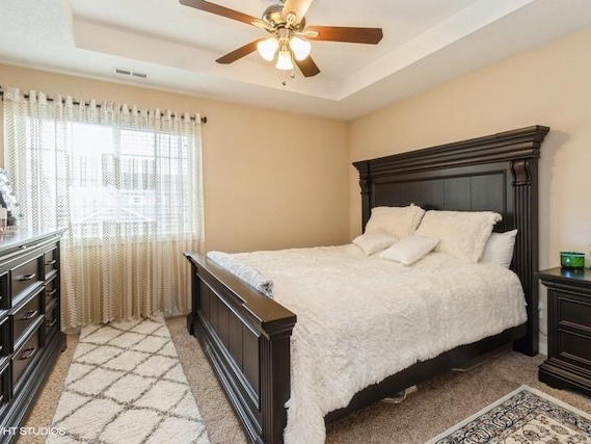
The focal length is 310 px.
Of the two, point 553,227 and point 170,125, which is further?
point 170,125

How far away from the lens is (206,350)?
2.45 metres

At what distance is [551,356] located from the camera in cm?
203

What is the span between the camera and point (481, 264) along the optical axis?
2.43 meters

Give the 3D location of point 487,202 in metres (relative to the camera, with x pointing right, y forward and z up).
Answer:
(1.71, 2.73, 0.18)

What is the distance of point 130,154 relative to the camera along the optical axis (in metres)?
3.26

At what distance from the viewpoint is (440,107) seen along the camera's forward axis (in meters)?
3.21

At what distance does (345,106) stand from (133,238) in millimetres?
2860

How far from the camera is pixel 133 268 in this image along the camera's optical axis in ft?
10.8

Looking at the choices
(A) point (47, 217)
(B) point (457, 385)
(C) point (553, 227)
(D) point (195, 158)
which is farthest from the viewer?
(D) point (195, 158)

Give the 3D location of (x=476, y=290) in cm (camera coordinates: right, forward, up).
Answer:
(121, 205, -46)

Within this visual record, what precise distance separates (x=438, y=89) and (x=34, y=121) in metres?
3.86

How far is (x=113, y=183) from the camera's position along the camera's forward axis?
3203 millimetres

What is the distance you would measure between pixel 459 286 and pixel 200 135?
2.98 meters

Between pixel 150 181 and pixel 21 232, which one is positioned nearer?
pixel 21 232

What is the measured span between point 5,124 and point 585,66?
461 centimetres

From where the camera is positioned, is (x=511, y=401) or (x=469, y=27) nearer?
(x=511, y=401)

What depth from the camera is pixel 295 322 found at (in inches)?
51.8

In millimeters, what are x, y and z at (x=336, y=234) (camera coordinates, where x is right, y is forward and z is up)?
(593, 4533, -179)

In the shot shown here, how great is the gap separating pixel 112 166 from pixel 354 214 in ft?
9.89

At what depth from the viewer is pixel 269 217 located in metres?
4.03

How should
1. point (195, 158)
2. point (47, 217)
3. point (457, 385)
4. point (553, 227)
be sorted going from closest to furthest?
point (457, 385), point (553, 227), point (47, 217), point (195, 158)

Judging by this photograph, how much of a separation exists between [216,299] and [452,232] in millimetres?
2022
